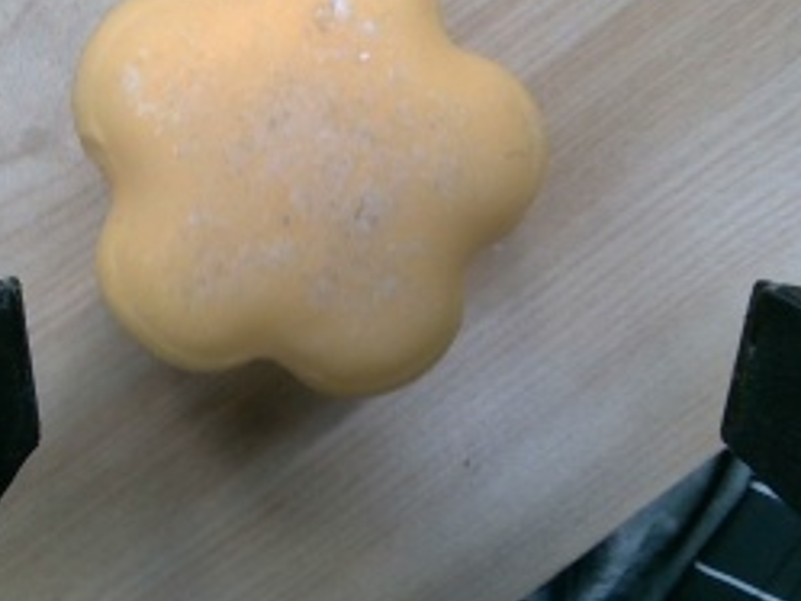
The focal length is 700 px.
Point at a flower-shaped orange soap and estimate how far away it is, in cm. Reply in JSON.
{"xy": [307, 149], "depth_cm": 8.5}
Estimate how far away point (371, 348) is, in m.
0.090
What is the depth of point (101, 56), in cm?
8.5
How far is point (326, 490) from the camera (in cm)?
12.9
